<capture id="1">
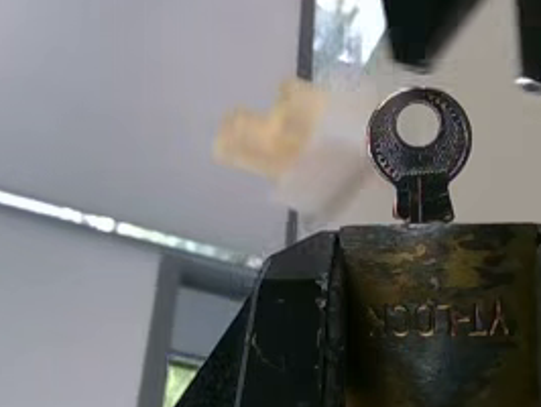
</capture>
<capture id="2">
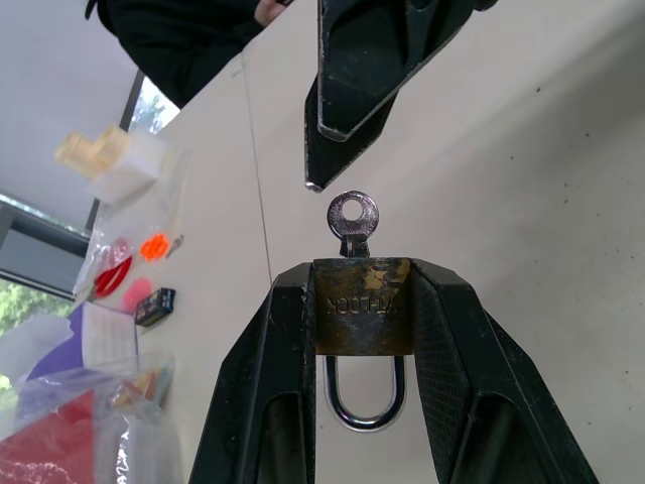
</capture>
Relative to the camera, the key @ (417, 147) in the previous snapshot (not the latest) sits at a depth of 11 centimetres.
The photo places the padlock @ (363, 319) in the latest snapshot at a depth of 9 centimetres.
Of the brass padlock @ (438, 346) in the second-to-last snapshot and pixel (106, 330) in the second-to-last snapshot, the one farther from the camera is pixel (106, 330) in the second-to-last snapshot.
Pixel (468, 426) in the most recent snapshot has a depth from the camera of 6 centimetres.
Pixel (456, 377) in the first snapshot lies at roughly 9 centimetres from the camera.
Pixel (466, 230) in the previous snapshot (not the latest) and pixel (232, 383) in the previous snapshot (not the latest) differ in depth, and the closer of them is pixel (232, 383) in the previous snapshot (not the latest).
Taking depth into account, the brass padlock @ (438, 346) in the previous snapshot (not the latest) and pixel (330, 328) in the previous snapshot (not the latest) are 2 centimetres apart.
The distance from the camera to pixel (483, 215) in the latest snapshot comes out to 22 centimetres.
